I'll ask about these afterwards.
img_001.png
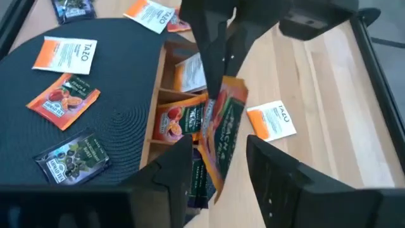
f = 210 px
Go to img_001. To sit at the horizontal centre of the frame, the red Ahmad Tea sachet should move right.
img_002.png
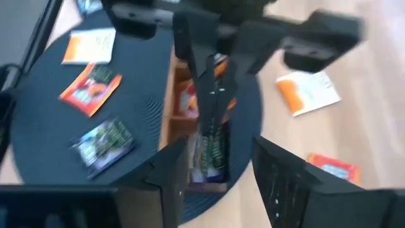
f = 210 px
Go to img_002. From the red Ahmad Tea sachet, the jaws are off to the right as seen in the photo.
